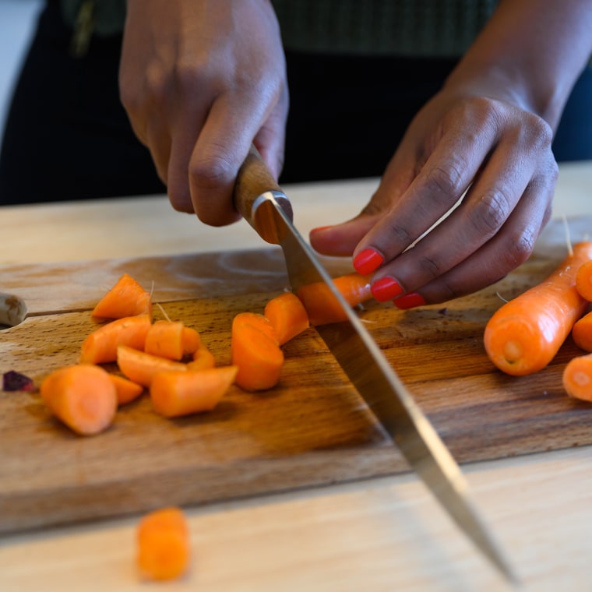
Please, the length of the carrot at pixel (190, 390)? 3.9 cm end to end.
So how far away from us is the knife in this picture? Approximately 49.9 cm.
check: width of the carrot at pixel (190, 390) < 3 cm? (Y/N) Y
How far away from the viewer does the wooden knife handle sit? Looks like 55.9 cm.
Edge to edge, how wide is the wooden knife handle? My estimate is 2.6 cm.
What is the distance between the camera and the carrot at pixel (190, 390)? It's roughly 48.2 cm from the lens.
